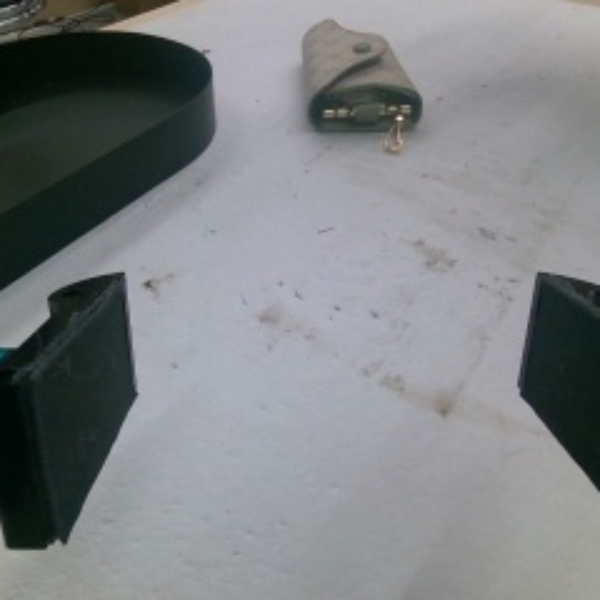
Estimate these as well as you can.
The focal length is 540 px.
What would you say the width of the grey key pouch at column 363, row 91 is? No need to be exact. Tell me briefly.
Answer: The grey key pouch at column 363, row 91 has a width of 56 mm.
